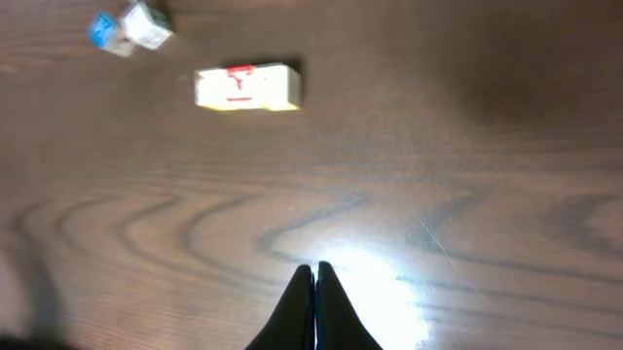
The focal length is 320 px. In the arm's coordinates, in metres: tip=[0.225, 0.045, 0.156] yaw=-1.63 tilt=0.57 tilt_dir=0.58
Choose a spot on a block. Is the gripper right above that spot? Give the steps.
Block: at (247, 87)
Going straight down, the gripper lands at: (385, 221)
Offset right in the image ~ -0.110 m
Offset up in the image ~ 0.111 m
Image right, in the arm's axes = (cos(yaw), sin(yaw)) = (cos(-1.63), sin(-1.63)) = (-0.059, -0.998)
Image up, in the arm's axes = (-sin(yaw), cos(yaw)) = (0.998, -0.059)
Move = offset right * image right + offset up * image up = -0.110 * (-0.059, -0.998) + 0.111 * (0.998, -0.059) = (0.117, 0.103) m
Target = tip + move = (0.225, 0.045) + (0.117, 0.103) = (0.342, 0.148) m
Length of the move = sqrt(0.117**2 + 0.103**2) = 0.156 m
Lined up (within 0.02 m)? 0.156 >= 0.02, so no
